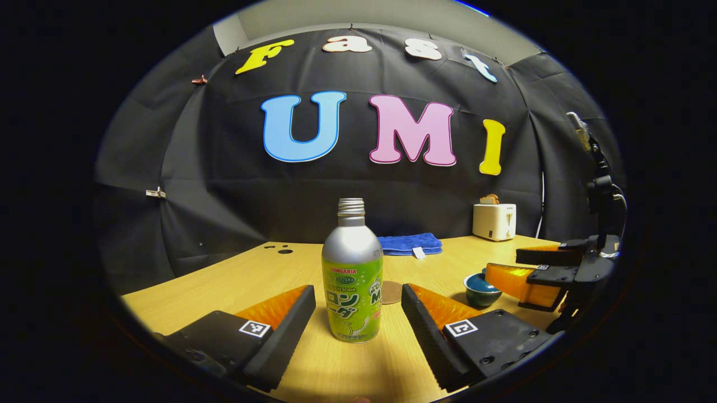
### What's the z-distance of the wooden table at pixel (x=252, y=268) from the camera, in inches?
15.8 in

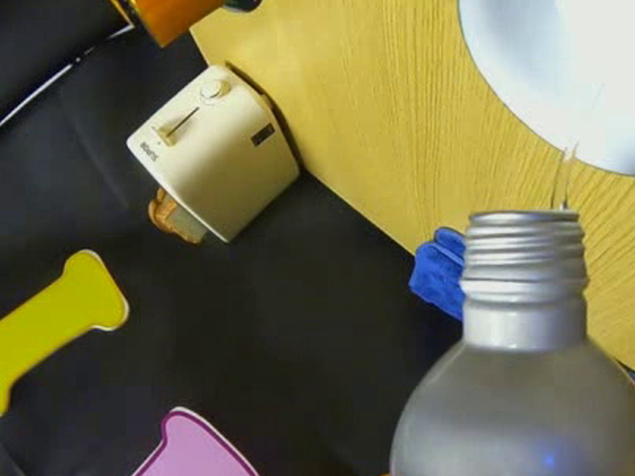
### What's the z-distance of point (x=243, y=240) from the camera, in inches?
28.5 in

